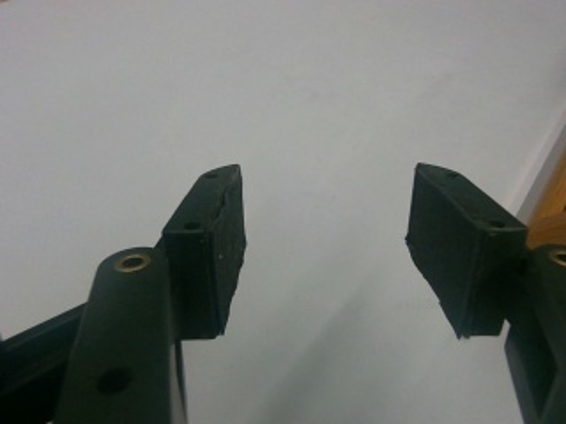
Q1. For this image, determine the depth of the point at (413,371). I need it in meters. Digits only.
A1. 0.132

Q2. Length of the straight line joining the point at (413,371) and the point at (55,66)? I need it in meters. Digits only.
A2. 0.283

Q3. Work out which of the point at (48,126) and the point at (55,66) is closer to the camera.
A3. point at (48,126)

Q4. Please tell me the depth of the point at (13,214) as seen from the camera. I need it in meters. Digits only.
A4. 0.179

Q5. Tell me how far it is between the point at (317,62) and the point at (43,239). I need it in meters. Digits only.
A5. 0.201

Q6. How far do you reckon the point at (48,126) is from the point at (13,214)? I need it in meters. Digits only.
A6. 0.065

